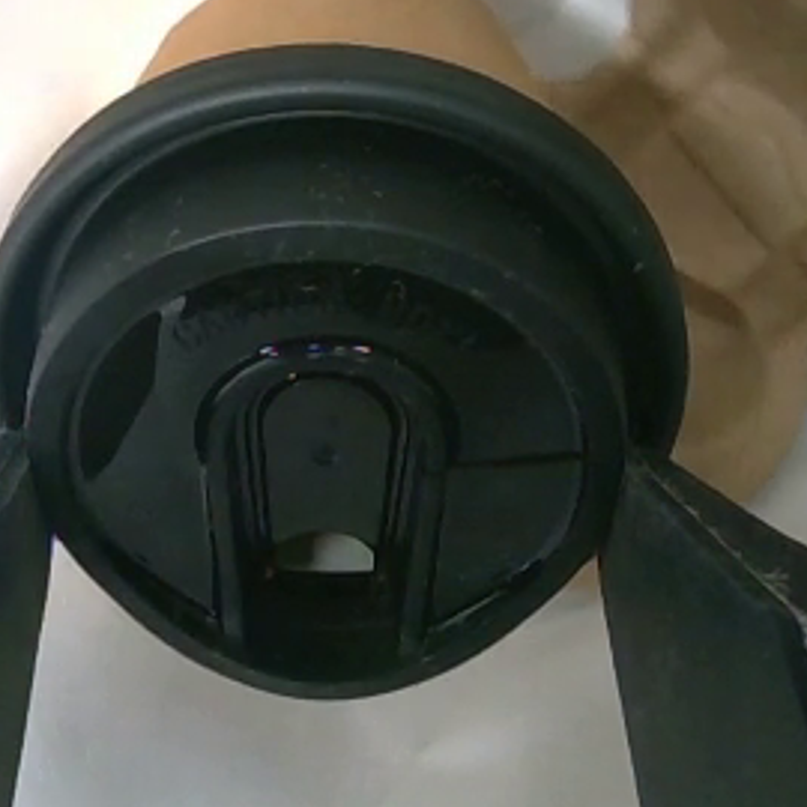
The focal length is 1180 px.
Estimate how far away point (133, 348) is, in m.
0.130
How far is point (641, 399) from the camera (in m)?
0.146
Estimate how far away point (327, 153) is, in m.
0.127
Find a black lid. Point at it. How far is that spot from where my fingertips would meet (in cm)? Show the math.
Where the fingertips would meet: at (326, 461), depth ≈ 14.9 cm
Black lid: at (333, 342), depth ≈ 13.1 cm
Ahead = object depth − fingertip depth = 13.1 − 14.9 = -1.8 cm
Right of the fingertips ≈ 0.1 cm
Down from the fingertips ≈ -1.5 cm
Straight-line distance = √(ahead² + right² + down²) = √((-1.8)² + 0.1² + (-1.5)²) = 2.3 cm
